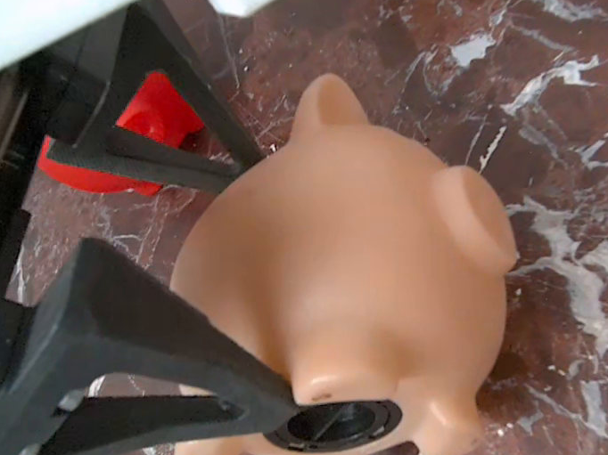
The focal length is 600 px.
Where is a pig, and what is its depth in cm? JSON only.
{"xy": [348, 259], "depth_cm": 17.2}
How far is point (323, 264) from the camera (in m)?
0.17
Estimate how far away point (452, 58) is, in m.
0.29
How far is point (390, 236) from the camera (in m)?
0.17
